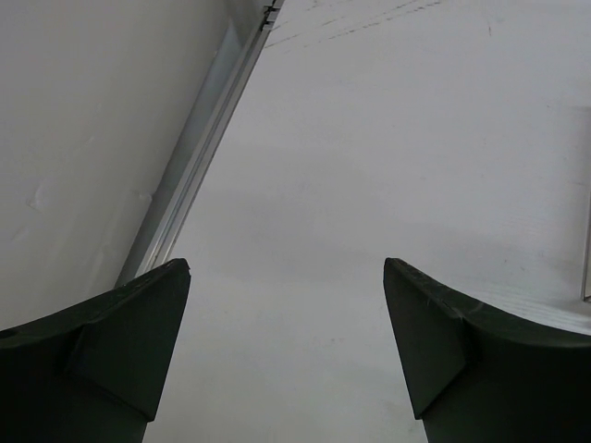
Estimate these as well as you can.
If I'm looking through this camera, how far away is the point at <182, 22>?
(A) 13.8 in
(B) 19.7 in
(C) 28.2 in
(B) 19.7 in
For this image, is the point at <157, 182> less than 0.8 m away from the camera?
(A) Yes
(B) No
(A) Yes
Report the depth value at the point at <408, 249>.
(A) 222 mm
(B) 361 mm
(B) 361 mm
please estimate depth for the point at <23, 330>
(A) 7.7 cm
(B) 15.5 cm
(A) 7.7 cm
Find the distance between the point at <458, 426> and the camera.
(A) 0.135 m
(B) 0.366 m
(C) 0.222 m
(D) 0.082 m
(D) 0.082 m
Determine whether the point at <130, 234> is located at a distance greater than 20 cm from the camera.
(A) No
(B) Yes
(B) Yes
